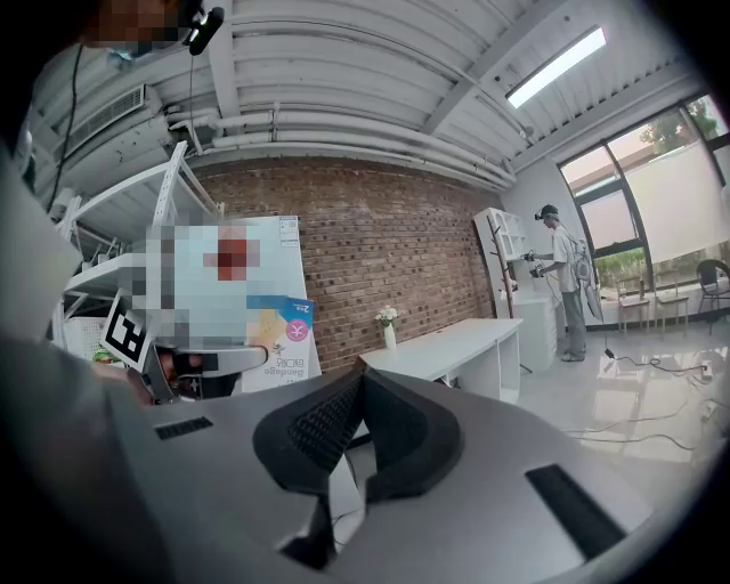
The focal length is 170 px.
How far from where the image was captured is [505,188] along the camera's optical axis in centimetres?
222.6

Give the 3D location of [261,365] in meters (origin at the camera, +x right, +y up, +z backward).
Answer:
(-0.136, -0.099, -0.195)

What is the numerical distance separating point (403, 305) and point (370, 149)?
4.783 ft

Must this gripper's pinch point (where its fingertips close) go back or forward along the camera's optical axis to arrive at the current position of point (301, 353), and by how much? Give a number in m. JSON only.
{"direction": "forward", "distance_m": 0.116}

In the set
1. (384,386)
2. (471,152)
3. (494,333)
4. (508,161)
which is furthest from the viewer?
(508,161)

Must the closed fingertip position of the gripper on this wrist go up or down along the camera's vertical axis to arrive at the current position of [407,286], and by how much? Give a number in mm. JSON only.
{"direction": "up", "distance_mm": 75}

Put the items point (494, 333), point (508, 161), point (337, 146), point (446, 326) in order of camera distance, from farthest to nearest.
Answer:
point (508, 161), point (446, 326), point (337, 146), point (494, 333)

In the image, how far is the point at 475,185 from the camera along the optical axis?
2175 mm

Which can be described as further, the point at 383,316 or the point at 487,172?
the point at 487,172

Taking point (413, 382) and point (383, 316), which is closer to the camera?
point (413, 382)

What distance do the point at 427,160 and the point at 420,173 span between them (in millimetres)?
180

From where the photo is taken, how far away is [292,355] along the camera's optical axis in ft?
0.71

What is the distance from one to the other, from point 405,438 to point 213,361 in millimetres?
198

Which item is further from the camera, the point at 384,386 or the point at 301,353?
the point at 301,353

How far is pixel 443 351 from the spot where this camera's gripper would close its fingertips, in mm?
1022

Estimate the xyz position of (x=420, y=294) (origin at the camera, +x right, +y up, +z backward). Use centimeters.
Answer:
(47.8, -4.8, -149.2)

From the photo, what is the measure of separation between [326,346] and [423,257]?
3.763ft

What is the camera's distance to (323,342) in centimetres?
116.7

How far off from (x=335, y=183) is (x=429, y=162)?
1117 millimetres

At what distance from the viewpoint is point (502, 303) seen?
5.658ft

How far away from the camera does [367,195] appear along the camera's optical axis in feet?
4.79

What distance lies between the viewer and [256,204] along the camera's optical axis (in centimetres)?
112.3

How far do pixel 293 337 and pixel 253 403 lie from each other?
177 millimetres

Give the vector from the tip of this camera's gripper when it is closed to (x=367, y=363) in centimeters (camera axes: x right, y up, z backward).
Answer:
(1.6, -41.1, -92.9)

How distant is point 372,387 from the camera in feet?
0.28

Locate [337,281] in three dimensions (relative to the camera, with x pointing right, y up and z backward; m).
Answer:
(-0.216, 0.061, -1.260)

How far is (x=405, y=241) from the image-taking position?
4.975 ft
